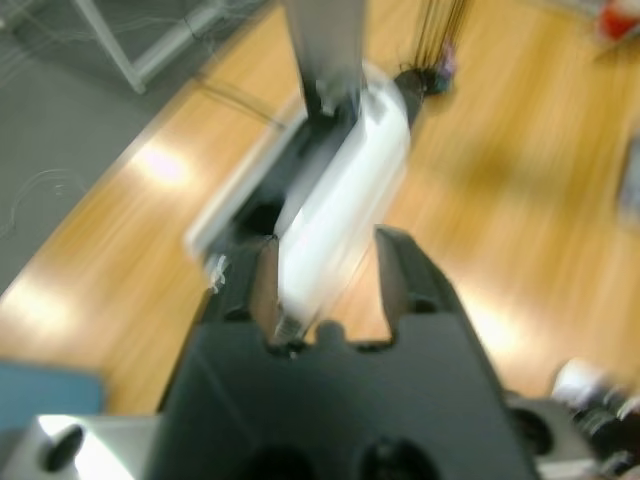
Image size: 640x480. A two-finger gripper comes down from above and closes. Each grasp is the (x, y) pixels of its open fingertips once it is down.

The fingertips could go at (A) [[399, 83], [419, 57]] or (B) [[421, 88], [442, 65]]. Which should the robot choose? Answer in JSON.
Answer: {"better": "B", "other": "misses"}

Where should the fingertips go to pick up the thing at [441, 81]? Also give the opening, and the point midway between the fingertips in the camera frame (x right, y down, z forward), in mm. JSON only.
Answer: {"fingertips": [[432, 60], [441, 90]], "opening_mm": 69, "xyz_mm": [185, -311, 499]}

